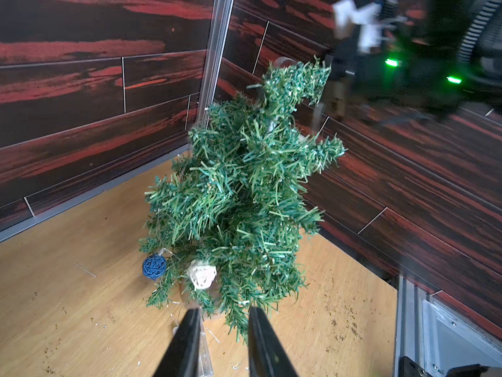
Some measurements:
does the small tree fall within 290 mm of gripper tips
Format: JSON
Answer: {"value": true}
